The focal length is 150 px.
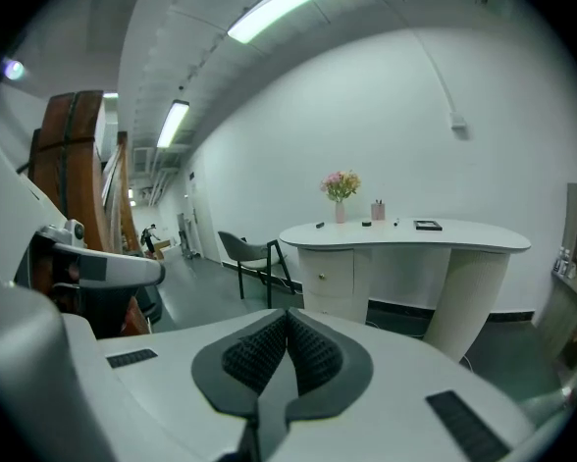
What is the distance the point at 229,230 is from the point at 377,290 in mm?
2042

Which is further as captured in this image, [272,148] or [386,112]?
[272,148]

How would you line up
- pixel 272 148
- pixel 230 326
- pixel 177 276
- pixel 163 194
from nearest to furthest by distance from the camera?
pixel 230 326 < pixel 272 148 < pixel 177 276 < pixel 163 194

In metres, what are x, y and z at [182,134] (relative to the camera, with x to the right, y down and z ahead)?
(-2.157, -1.972, 2.337)

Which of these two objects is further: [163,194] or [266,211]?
[163,194]

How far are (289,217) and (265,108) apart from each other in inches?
47.17

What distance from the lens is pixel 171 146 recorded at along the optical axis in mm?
2227

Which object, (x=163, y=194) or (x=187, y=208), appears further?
(x=163, y=194)

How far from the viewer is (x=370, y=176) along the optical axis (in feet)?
3.037

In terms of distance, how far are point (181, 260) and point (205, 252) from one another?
908mm

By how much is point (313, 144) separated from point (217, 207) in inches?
71.72

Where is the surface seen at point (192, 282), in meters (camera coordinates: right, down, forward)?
(-1.517, 0.807, 2.045)

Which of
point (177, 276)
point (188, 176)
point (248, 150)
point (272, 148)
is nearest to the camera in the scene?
point (272, 148)

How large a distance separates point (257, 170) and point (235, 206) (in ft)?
2.139

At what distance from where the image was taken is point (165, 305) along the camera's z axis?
1427mm

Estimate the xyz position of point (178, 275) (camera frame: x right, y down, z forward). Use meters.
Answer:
(-2.084, 0.829, 2.359)

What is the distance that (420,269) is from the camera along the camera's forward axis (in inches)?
31.85

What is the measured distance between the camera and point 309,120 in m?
1.079

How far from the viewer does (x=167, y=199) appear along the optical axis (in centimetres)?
414.9

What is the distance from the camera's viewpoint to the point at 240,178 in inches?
69.21

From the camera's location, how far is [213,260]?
9.443 feet

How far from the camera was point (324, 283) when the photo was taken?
2.142 feet

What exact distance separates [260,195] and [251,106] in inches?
42.65
